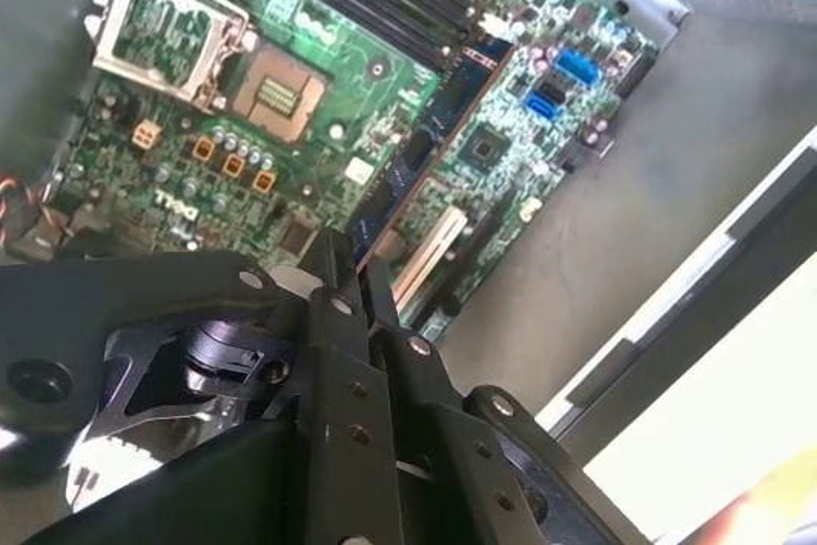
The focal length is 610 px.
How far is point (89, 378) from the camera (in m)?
0.074
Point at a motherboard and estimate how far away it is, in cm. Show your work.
Pixel: (272, 59)
Opposite edges: (95, 38), (580, 162)
Span in pixels = sqrt((580 - 95)^2 + (162 - 38)^2) = 501 px
Actual span: about 25.4 cm
Distance = focal length * actual span / span in pixels = 610 * 25.4 / 501 = 30.9 cm
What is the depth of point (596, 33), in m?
0.300
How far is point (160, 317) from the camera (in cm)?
9.6
